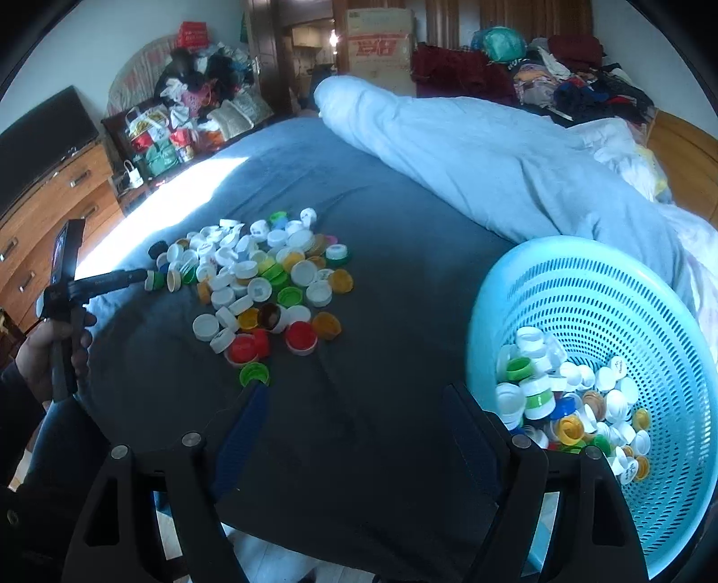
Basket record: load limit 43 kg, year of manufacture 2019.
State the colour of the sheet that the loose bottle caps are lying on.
The sheet under the loose caps is dark blue-grey.
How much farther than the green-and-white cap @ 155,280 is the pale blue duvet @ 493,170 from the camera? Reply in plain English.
I'd say 0.14 m.
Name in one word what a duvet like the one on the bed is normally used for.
Sleeping
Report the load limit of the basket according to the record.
The basket's load limit is 43 kg.
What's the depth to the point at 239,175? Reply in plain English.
Roughly 0.65 m.
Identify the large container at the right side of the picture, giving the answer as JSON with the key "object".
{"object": "plastic basket"}
